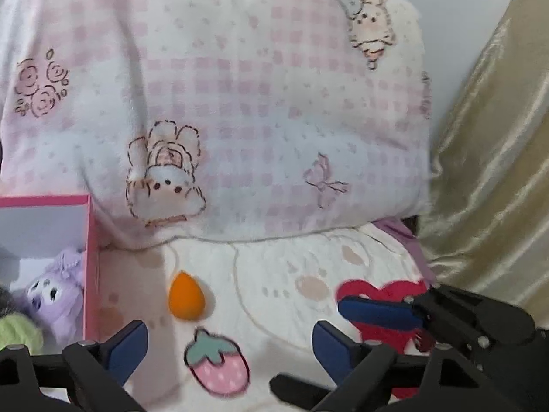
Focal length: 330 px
If the image were mirrored left-to-right, which side would the orange egg-shaped sponge be on relative to the purple plush, left or right?
A) left B) right
Answer:
A
A hand sweeping in sideways from the left side of the frame would come level with which one first, the orange egg-shaped sponge or the purple plush?
A) the orange egg-shaped sponge B) the purple plush
Answer:
B
If one arm comes in from the left edge of the photo and another from the right, which arm is nearer to the pink box at 25,231, right or left?
A) right B) left
Answer:
B
